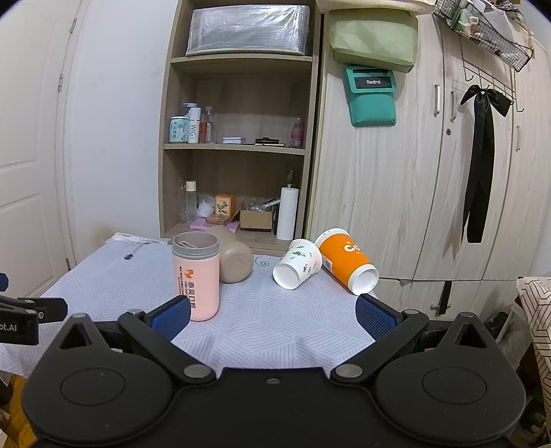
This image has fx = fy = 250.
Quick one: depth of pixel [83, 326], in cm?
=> The distance between the lens and pixel [83, 326] is 6.7 centimetres.
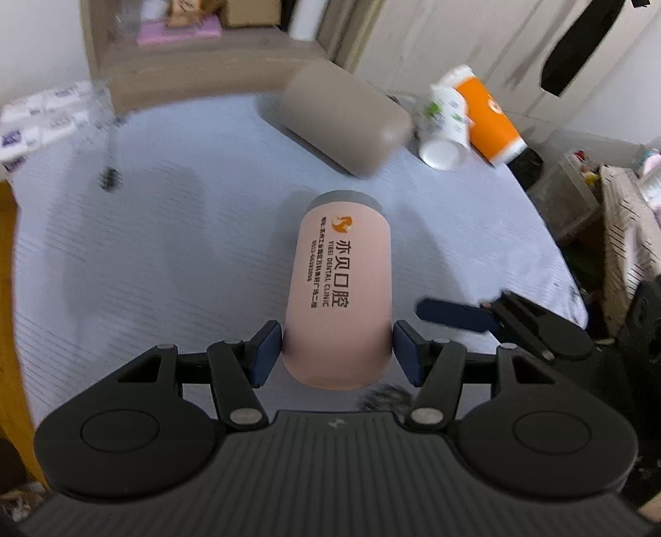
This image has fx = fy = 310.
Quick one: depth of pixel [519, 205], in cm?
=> The distance between the lens and pixel [519, 205] is 36.7 centimetres.
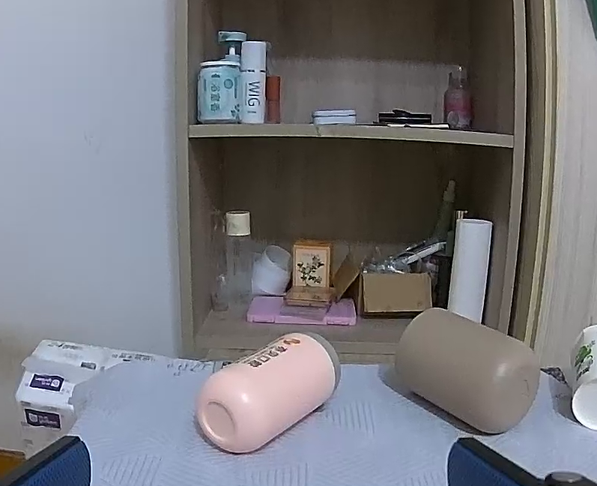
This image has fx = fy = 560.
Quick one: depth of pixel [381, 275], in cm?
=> The distance between the lens and pixel [381, 275] is 91.1 centimetres.
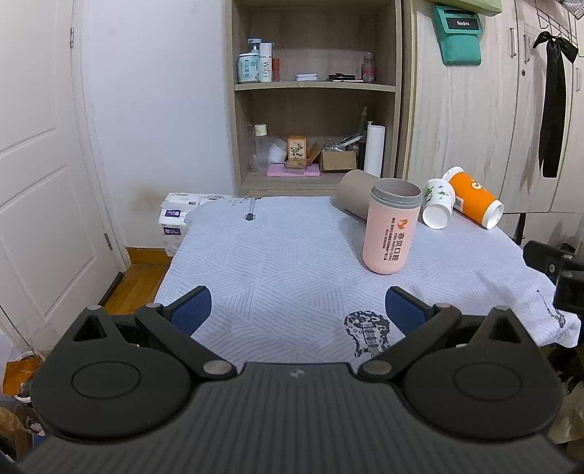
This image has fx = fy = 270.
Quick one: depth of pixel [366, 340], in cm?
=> The distance between the lens and pixel [366, 340] is 25.2 centimetres.
